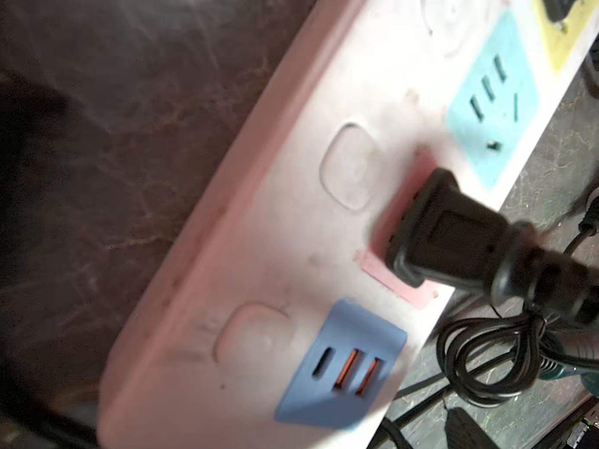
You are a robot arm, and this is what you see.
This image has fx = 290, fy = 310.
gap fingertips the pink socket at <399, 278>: 5.0 centimetres
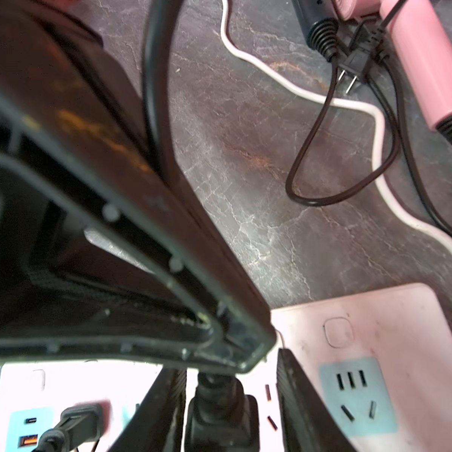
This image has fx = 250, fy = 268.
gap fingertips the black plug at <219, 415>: 2.1 centimetres
